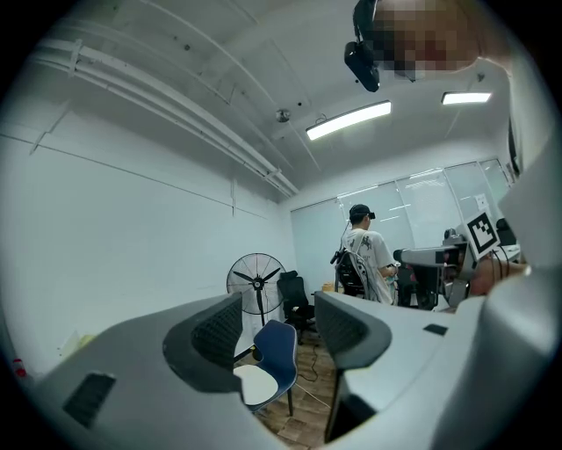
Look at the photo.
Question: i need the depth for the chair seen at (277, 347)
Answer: approx. 0.83 m

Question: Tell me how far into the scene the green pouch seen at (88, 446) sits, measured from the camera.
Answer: I can't see the green pouch here.

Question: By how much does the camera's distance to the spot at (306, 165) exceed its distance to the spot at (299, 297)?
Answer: approx. 0.75 m

